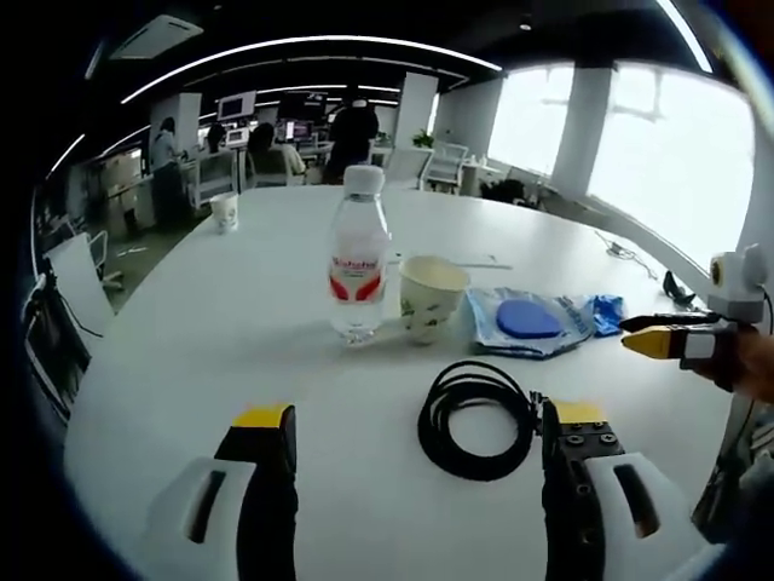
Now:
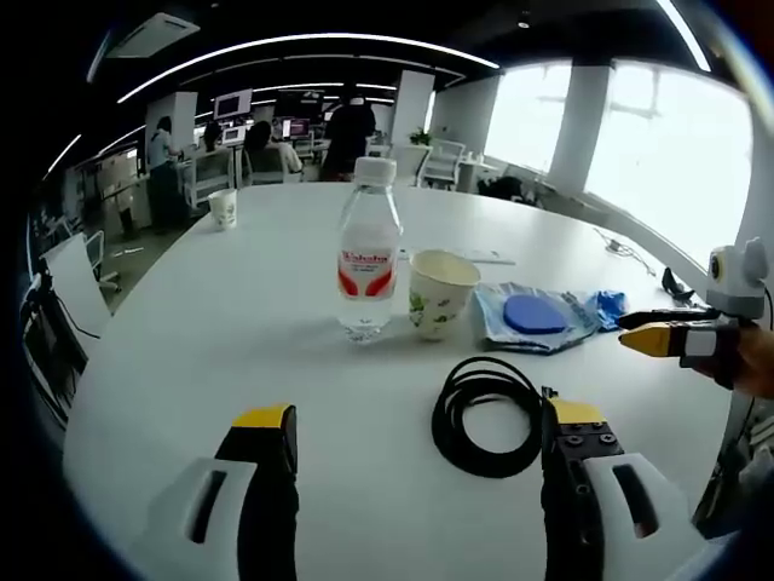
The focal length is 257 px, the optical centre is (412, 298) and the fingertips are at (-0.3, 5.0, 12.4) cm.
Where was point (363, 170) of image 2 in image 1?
[351, 178]
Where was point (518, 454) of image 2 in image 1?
[505, 458]
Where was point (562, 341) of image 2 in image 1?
[556, 346]
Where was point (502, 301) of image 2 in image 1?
[496, 306]
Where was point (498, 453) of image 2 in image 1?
[485, 456]
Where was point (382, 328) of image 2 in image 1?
[375, 331]
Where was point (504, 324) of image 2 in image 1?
[497, 329]
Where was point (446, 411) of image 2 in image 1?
[432, 415]
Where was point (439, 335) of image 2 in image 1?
[430, 339]
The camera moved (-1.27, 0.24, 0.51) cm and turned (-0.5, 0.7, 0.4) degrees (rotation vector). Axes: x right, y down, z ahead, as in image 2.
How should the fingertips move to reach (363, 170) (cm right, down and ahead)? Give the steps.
In image 1: (351, 178)
Lens distortion: too large to triangulate
Depth: about 17.2 cm
Right of the camera: about -3.6 cm
Down from the camera: about -9.6 cm
Offset = (right, down, depth) - fingertips = (-3.6, -9.6, 17.2) - (-0.3, 5.0, 12.4) = (-3.3, -14.6, 4.8) cm
If I closed now, would that point be between the fingertips? no
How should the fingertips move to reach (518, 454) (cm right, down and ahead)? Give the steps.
In image 1: (505, 458)
Lens distortion: too large to triangulate
Depth: about 17.0 cm
Right of the camera: about 8.8 cm
Down from the camera: about 12.9 cm
Offset = (right, down, depth) - fingertips = (8.8, 12.9, 17.0) - (-0.3, 5.0, 12.4) = (9.1, 7.9, 4.6) cm
If I closed now, would that point be between the fingertips? no
